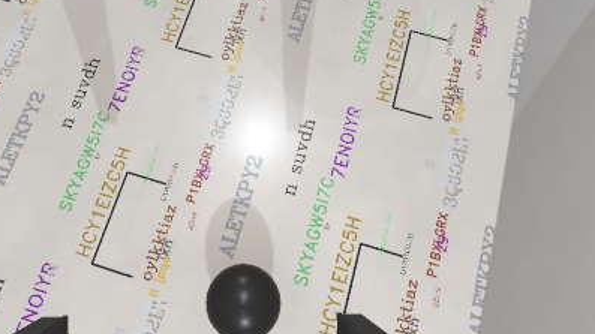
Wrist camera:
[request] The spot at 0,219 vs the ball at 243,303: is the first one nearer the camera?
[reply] no
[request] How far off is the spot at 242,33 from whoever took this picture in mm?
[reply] ~250 millimetres
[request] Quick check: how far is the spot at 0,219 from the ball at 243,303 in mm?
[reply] ~162 millimetres
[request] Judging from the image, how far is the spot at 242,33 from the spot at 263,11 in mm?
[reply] ~23 millimetres
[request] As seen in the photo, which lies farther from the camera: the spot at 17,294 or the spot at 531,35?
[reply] the spot at 531,35
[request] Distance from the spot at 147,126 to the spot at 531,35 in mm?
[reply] ~881 millimetres
